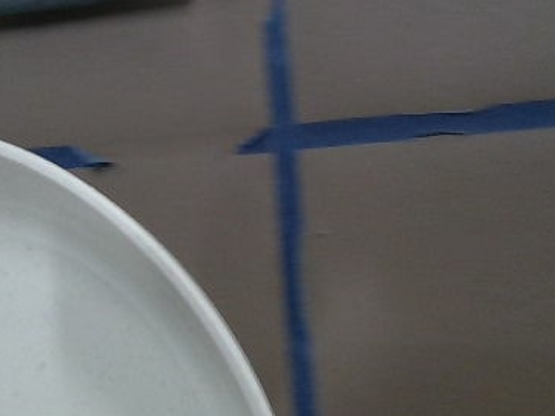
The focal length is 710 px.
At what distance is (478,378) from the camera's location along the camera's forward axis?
0.861ft

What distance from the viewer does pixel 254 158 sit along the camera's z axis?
0.918 ft

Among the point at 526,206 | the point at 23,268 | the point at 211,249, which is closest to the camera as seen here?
the point at 23,268

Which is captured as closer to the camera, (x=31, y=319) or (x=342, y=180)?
(x=31, y=319)

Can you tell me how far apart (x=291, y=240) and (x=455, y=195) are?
0.063m

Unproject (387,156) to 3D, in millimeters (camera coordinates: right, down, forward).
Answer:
(41, -19, 269)

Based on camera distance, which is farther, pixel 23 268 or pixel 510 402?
pixel 510 402

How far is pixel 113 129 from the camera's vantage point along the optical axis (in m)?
0.293

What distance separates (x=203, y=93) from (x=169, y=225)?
55mm

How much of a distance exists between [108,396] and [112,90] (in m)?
0.155

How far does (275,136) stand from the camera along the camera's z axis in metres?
0.278

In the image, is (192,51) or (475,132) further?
(192,51)

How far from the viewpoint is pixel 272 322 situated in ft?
0.916

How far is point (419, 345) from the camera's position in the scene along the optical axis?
10.52 inches

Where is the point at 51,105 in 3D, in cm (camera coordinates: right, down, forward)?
(-9.6, -4.3, 30.0)

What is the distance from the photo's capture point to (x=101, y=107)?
0.295 meters

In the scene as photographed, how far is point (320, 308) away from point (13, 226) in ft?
0.435

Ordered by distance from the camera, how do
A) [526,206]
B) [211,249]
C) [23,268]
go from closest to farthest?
1. [23,268]
2. [526,206]
3. [211,249]

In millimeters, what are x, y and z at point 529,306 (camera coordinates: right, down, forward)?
(89, 35, 258)

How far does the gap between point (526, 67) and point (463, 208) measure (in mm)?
54

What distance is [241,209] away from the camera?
281mm

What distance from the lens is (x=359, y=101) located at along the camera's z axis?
0.271 meters

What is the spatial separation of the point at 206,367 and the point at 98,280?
34 millimetres
